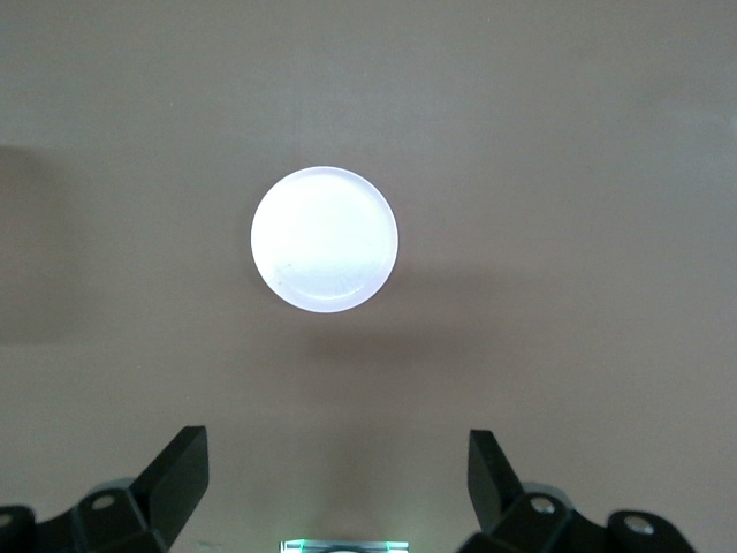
**Question:** What's the distance from my viewpoint to the spot at <525, 45>? No need to be exact.
**Answer:** Roughly 538 mm from the viewpoint.

**Question:** Looking at this photo, what's the depth of the spot at <506, 501>? No need to be exact.
**Answer:** About 113 mm.

**Question:** What's the distance from my viewpoint to the spot at <703, 213>? No need to be exact.
**Answer:** It's 580 mm away.

**Question:** please estimate depth for the spot at <385, 273>
No need to be exact.
**Answer:** It's about 574 mm away.

**Question:** I'd like to know the distance between the spot at <173, 77> and the spot at <506, 501>. No need to be exact.
**Answer:** 589 mm

**Question:** please estimate depth for the spot at <296, 131>
No need to be exact.
**Answer:** Depth: 552 mm.

**Question:** The spot at <703, 213> to the spot at <525, 45>, how far? No need to be exact.
**Answer:** Around 321 mm.

